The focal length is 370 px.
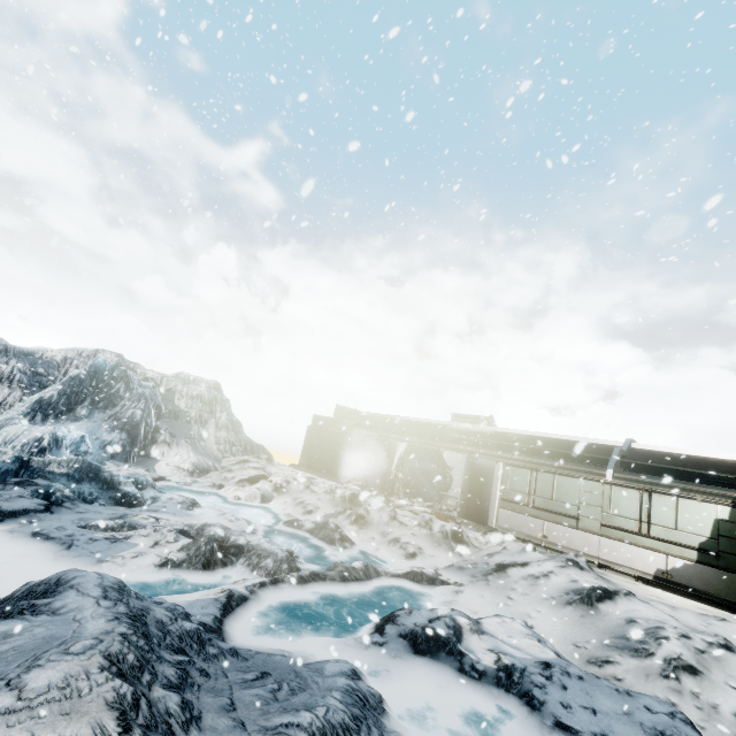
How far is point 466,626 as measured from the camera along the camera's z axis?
729 cm

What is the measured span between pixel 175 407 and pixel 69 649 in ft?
78.4

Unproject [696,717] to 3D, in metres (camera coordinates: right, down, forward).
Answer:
(5.28, 5.62, 5.92)

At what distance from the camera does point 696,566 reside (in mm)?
10750

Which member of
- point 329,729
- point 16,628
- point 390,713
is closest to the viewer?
point 16,628

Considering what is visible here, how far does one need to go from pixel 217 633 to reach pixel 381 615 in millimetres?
3996

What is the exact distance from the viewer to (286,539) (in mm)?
12289

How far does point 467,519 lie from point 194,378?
2053cm

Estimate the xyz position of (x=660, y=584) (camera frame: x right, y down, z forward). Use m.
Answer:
(8.87, 6.57, 11.16)

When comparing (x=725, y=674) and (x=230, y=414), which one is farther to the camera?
(x=230, y=414)

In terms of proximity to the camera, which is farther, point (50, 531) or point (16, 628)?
point (50, 531)

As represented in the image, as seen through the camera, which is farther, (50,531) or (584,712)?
(50,531)

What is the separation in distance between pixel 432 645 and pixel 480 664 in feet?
2.65

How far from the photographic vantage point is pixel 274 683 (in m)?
4.26

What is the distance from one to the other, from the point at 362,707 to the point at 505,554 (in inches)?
354

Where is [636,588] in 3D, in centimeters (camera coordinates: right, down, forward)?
(787, 646, 1079)

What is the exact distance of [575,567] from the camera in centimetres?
1064

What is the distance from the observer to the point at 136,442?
1919 centimetres

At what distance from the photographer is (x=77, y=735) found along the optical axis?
7.09 feet

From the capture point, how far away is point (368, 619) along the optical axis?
800cm

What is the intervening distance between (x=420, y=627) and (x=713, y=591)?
9.59 meters

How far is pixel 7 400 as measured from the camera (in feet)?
62.2

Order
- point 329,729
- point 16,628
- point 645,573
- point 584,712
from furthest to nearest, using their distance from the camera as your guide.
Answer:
point 645,573 → point 584,712 → point 329,729 → point 16,628
